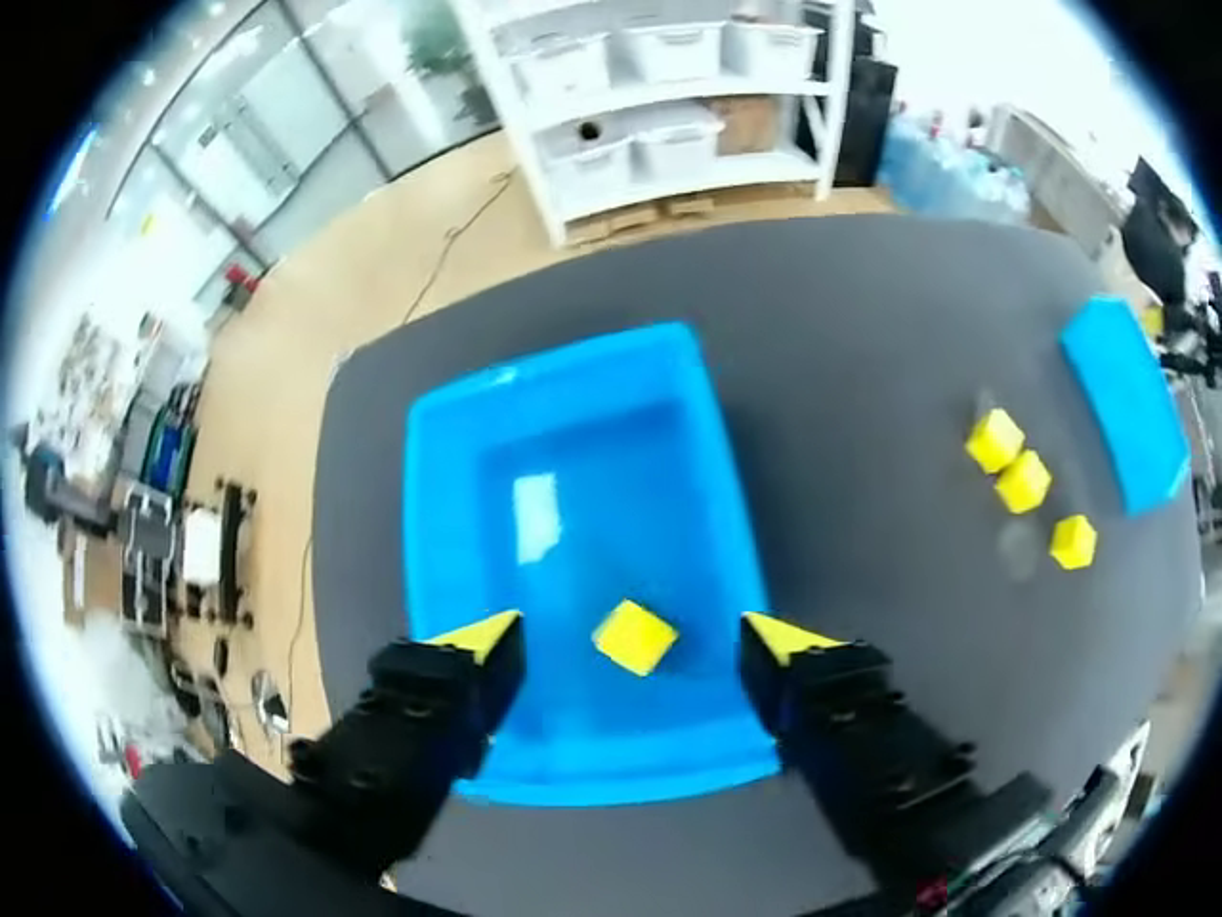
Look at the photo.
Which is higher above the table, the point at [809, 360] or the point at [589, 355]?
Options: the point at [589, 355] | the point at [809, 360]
the point at [589, 355]
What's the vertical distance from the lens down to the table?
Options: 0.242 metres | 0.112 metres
0.242 metres
